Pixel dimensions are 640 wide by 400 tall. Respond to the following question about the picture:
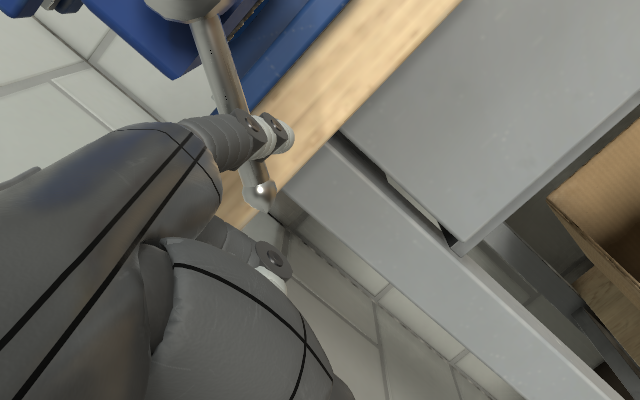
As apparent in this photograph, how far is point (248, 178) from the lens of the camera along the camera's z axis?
18.7cm

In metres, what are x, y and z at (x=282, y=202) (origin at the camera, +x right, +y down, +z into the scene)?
(-0.069, 0.005, 0.995)

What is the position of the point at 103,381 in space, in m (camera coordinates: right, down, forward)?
(-0.024, 0.020, 0.060)

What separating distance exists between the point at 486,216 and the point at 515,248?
611 millimetres

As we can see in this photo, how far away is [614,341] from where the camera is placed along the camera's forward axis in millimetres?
910

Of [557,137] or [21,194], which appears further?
[557,137]

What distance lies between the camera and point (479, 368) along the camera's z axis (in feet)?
3.687

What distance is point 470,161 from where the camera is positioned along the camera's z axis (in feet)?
1.088

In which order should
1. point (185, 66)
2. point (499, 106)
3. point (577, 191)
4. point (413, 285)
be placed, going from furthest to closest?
point (577, 191) → point (413, 285) → point (499, 106) → point (185, 66)

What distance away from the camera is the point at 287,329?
0.274 ft

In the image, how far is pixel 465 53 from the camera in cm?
30.8

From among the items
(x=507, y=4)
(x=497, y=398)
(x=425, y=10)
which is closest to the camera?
(x=425, y=10)

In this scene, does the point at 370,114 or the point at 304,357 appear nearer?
the point at 304,357

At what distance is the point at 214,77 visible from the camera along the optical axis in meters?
0.174

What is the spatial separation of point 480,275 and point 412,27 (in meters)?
0.199

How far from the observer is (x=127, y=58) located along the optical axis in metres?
0.904

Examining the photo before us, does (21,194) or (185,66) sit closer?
(21,194)

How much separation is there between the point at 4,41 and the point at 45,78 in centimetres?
7.2

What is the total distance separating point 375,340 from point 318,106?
0.736m

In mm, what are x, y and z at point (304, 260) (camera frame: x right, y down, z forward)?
(-28, 108, 963)

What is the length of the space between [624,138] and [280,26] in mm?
651

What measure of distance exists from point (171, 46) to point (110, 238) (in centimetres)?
13.9

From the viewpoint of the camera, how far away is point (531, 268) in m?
0.922
